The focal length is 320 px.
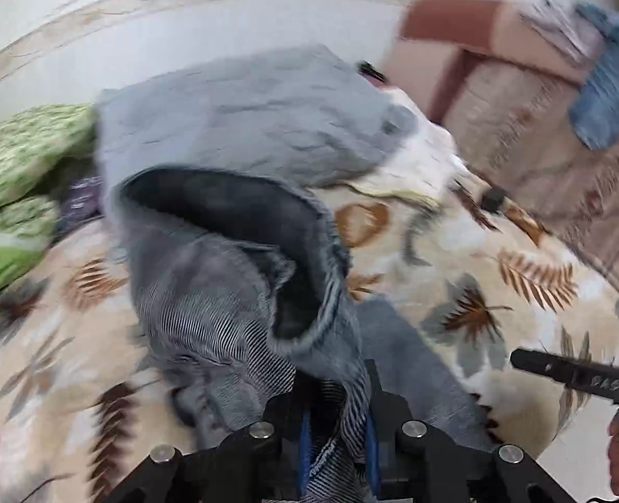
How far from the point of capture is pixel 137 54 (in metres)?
0.690

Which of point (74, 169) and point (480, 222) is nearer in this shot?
point (480, 222)

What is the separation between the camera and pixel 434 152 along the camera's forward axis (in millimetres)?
623

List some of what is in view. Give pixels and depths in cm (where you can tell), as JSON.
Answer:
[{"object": "sofa", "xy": [568, 101], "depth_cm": 48.2}, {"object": "blue cloth", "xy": [615, 80]}, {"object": "leaf-patterned bedspread", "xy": [490, 267], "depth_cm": 43.4}, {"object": "grey-blue jeans", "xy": [230, 293]}]

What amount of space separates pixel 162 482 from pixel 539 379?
1.272ft

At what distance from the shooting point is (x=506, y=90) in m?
0.631

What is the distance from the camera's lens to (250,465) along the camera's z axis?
2.42 inches

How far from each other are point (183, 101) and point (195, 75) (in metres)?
0.080

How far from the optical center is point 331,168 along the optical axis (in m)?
0.616

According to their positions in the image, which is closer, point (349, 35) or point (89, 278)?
point (89, 278)

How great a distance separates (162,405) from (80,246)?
42.9cm

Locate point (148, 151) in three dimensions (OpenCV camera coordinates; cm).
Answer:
(-29.9, -19.1, 52.0)

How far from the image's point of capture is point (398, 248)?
488 millimetres

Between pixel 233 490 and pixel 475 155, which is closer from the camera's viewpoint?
pixel 233 490

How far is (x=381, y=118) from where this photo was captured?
0.590 metres

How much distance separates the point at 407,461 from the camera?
65 mm

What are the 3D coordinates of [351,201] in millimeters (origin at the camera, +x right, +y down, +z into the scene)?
(82, -98, 616)

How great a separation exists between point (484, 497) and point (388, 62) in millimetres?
1229
